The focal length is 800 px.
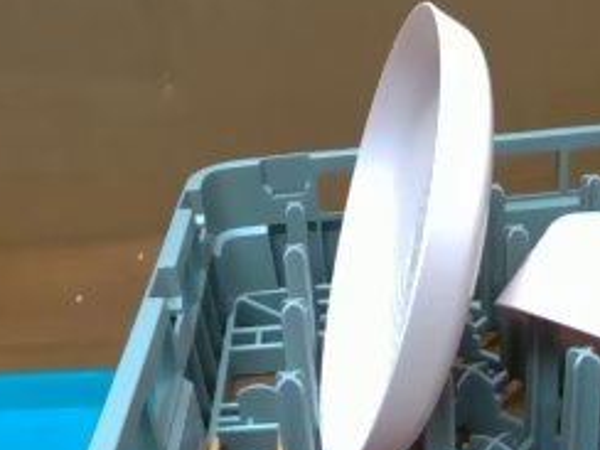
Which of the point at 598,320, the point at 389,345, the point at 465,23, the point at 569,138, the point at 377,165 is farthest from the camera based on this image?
the point at 465,23

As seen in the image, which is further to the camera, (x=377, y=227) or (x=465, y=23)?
(x=465, y=23)

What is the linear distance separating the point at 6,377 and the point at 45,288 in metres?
0.142

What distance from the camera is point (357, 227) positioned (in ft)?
1.278

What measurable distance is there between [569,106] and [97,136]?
35.5 centimetres

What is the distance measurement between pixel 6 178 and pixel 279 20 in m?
0.253

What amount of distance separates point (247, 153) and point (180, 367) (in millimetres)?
298

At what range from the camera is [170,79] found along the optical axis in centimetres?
59.6

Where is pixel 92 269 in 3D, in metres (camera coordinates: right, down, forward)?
(-0.157, 0.034, 0.606)

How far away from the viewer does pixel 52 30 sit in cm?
58.8

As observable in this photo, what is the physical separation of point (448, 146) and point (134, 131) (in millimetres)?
419

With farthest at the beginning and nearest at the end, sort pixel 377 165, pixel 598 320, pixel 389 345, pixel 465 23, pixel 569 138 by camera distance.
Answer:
pixel 465 23, pixel 569 138, pixel 377 165, pixel 389 345, pixel 598 320

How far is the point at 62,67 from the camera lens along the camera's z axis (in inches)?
23.55

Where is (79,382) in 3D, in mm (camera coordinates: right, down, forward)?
(-121, 87, 439)

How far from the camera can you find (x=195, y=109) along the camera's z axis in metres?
0.605

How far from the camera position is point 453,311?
23.1cm

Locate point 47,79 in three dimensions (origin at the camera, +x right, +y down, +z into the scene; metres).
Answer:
(-0.189, -0.108, 0.603)

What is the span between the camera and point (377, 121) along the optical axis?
0.386 m

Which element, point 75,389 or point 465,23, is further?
point 465,23

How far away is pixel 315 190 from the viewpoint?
0.469m

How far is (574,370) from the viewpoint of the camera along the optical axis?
0.896 feet

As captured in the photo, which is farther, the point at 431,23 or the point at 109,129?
the point at 109,129

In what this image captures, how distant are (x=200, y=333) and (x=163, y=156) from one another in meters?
0.255
